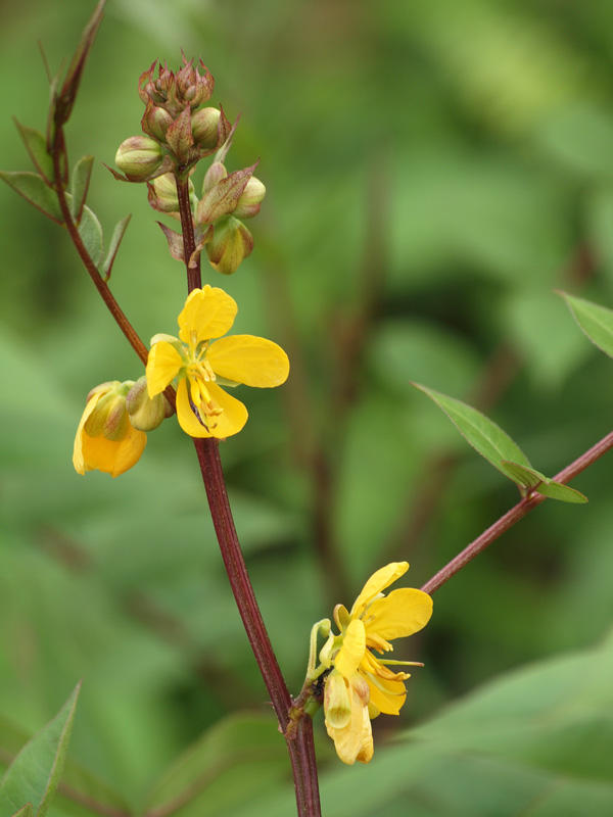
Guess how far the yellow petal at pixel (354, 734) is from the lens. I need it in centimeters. about 23.1 centimeters
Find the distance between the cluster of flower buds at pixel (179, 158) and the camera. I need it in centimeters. about 23.7 centimeters
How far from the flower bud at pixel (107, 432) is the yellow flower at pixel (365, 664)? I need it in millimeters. about 64 millimeters
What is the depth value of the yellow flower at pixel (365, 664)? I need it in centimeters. about 24.1 centimeters
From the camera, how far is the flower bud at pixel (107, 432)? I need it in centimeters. about 25.2 centimeters
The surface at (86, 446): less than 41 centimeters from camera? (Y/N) Y
